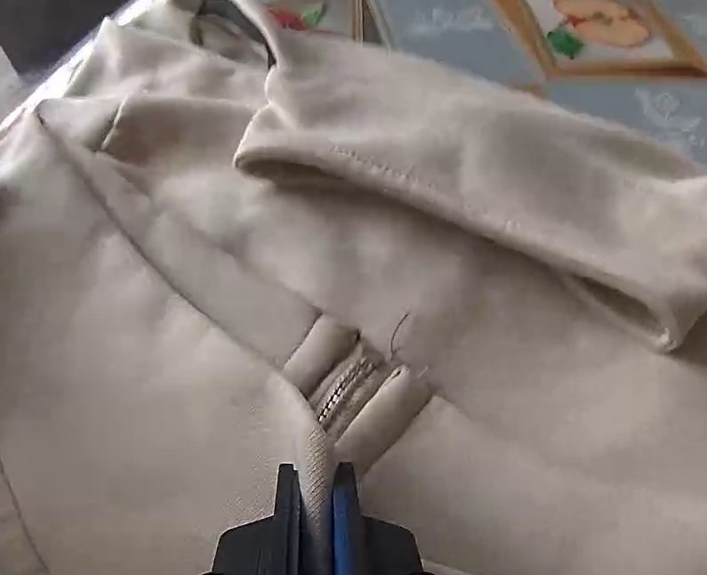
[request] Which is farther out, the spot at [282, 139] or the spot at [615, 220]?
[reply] spot at [282, 139]
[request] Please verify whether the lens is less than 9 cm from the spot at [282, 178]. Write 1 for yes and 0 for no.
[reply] 0
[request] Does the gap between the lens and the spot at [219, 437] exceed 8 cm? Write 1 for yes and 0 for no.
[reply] 1
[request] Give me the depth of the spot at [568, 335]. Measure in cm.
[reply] 16.7
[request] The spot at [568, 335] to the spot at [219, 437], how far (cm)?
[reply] 11.3
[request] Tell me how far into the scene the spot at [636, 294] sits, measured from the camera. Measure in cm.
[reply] 15.6
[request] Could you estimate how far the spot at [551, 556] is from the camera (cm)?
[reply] 12.9
